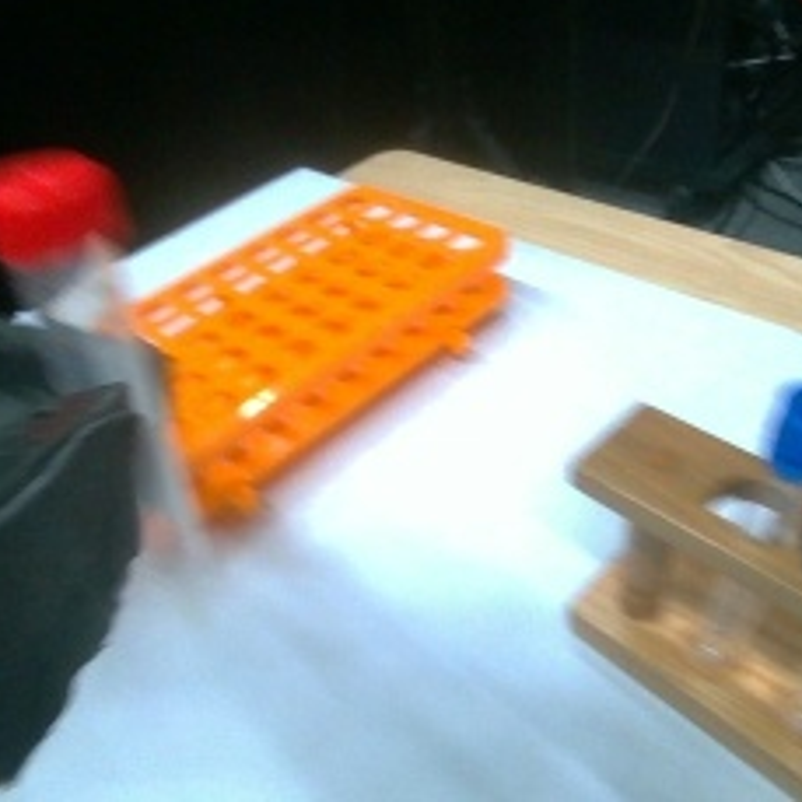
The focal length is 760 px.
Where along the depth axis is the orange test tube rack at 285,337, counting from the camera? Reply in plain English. I'd say 34.8 cm.
